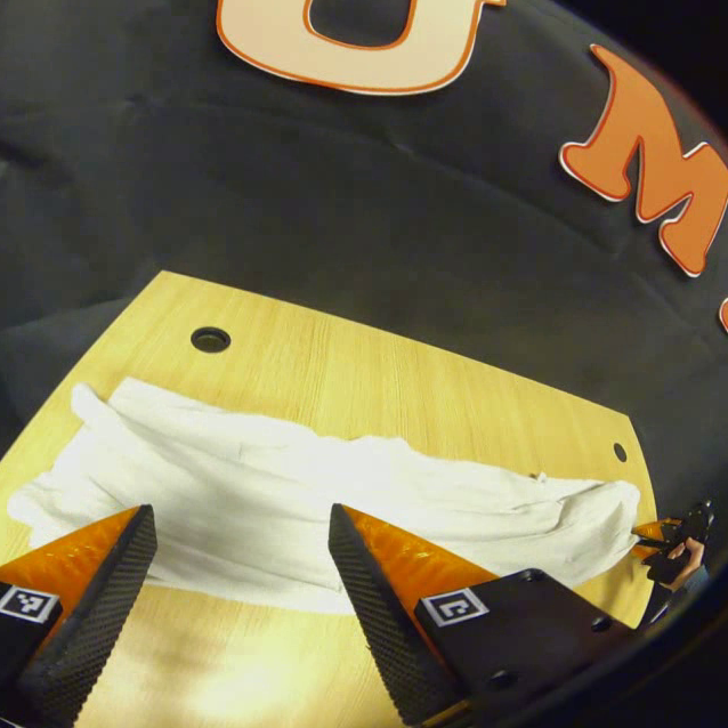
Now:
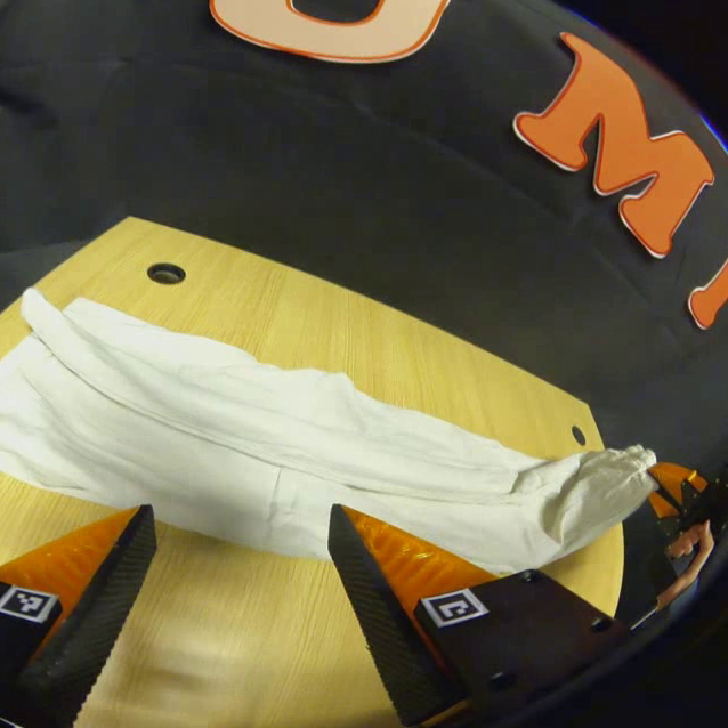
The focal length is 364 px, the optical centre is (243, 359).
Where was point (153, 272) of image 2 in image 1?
[197, 338]
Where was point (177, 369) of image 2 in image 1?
[238, 450]
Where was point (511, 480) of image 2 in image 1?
[557, 514]
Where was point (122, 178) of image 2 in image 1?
[149, 232]
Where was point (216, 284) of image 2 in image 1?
[262, 346]
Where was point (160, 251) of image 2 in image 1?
[200, 312]
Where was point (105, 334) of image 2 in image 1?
[160, 418]
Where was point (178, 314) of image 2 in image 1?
[229, 387]
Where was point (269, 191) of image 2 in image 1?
[308, 241]
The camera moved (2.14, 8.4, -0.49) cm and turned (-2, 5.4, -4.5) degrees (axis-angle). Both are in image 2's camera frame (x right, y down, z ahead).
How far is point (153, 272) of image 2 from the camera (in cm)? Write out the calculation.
Same point in image 1: (197, 338)
Lens distortion: too large to triangulate
Estimated depth ≈ 51.6 cm
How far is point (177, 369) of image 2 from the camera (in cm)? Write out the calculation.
Same point in image 1: (238, 450)
Lens distortion: too large to triangulate
Estimated depth ≈ 38.7 cm
